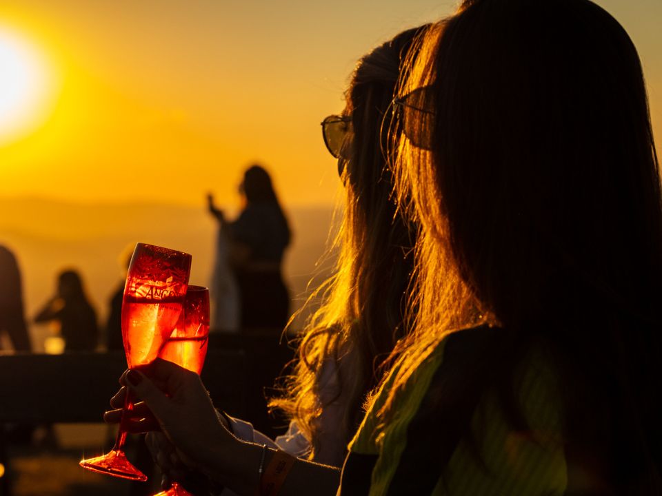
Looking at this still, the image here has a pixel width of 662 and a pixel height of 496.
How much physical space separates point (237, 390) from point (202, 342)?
43.2 inches

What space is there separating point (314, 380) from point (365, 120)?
2.16 feet

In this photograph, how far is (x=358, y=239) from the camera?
2254mm

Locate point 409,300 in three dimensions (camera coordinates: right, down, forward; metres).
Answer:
(0.18, 0.12, 2.11)

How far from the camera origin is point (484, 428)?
1235 mm

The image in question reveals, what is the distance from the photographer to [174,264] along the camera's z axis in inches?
70.0

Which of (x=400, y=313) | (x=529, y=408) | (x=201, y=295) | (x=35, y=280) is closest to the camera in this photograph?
(x=529, y=408)

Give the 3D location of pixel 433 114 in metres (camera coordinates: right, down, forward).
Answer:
(0.15, -0.19, 1.33)

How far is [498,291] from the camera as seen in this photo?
128 centimetres

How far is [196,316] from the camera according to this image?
1.82m

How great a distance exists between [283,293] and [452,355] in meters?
6.21

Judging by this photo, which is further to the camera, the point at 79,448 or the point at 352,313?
the point at 79,448

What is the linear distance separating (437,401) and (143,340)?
2.28ft

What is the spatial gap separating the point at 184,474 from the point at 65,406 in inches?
50.8

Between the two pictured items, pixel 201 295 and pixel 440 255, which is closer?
pixel 440 255

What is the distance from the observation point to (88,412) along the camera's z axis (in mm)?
2967

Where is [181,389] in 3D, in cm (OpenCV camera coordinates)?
(-28, 26, 166)

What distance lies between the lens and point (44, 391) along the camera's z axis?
2994mm

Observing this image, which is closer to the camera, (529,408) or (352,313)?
(529,408)

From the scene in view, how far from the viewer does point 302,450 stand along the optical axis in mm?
2394

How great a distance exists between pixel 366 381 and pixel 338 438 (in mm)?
156

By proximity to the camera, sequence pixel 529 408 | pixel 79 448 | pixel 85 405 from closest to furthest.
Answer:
pixel 529 408, pixel 85 405, pixel 79 448

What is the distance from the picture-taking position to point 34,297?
126ft
